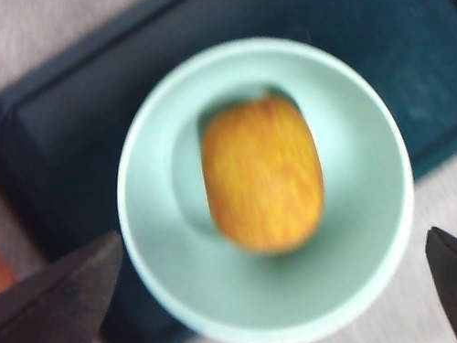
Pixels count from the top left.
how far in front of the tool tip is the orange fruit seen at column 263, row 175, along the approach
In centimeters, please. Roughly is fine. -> That'd be 6 cm.
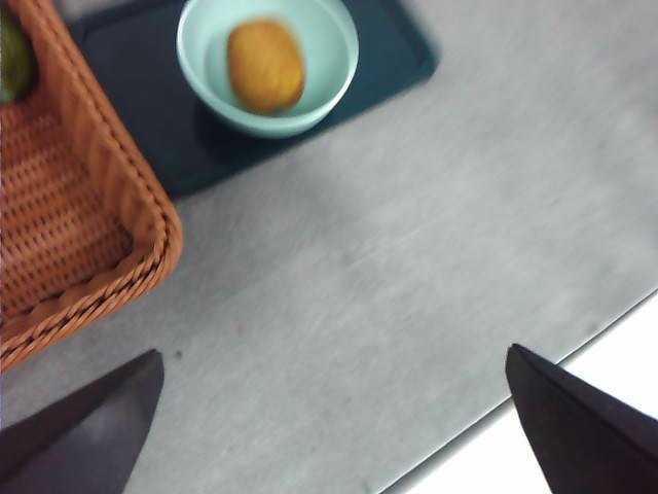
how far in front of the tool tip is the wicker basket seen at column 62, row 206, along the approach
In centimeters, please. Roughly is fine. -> That'd be 20 cm.
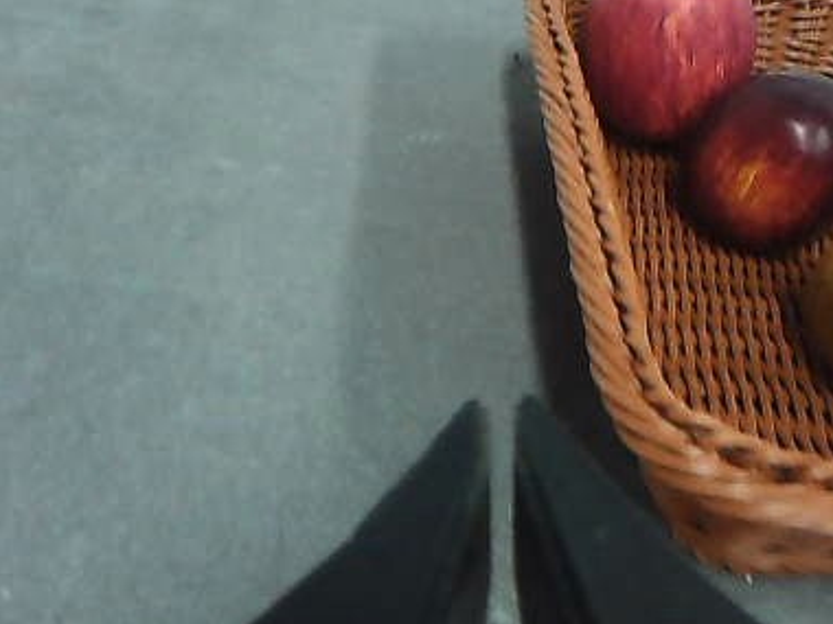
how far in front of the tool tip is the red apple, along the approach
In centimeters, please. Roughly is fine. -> That'd be 26 cm.
